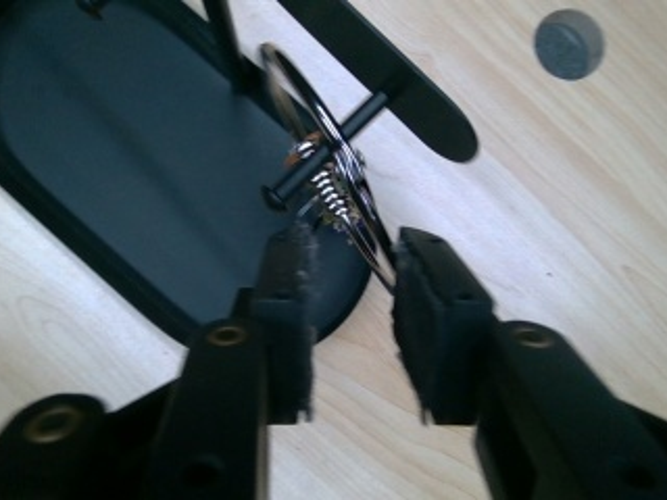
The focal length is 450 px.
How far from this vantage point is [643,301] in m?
0.31

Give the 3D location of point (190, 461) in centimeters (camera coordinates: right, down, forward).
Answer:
(-1.6, 2.3, 4.9)

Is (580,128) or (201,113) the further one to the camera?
(580,128)

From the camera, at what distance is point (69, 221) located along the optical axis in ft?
0.94

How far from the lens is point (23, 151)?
284 mm

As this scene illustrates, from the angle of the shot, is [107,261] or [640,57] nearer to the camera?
[107,261]

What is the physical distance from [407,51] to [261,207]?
0.473 ft

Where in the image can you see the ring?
[336, 165]

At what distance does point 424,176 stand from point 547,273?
0.347ft

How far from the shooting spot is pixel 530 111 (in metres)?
0.31

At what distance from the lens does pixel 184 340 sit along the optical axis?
28.7cm

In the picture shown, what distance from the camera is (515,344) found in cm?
7.3

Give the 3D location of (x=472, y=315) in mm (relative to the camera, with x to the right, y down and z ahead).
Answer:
(23, 11, 78)

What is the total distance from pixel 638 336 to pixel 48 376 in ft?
1.28

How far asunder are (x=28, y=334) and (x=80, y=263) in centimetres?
5.6

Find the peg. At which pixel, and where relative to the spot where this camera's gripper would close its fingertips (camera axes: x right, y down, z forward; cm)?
(365, 113), offset (0.3, -4.0, -0.2)

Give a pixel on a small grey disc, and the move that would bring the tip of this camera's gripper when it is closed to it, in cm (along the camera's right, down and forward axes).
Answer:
[567, 42], offset (15.7, -14.9, 20.4)

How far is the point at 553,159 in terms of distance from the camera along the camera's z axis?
1.023 ft

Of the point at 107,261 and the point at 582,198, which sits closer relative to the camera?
the point at 107,261

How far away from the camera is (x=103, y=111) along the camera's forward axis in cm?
28.9
